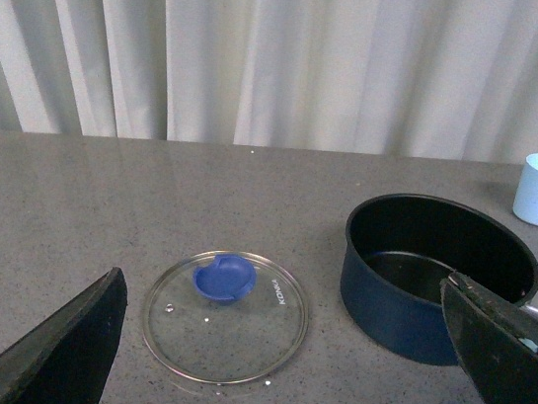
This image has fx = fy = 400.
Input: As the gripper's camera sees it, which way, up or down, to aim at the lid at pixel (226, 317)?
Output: Down.
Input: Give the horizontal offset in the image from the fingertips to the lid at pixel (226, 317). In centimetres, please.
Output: Left: 3 cm.
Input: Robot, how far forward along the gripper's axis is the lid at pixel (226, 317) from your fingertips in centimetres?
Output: 21 cm.
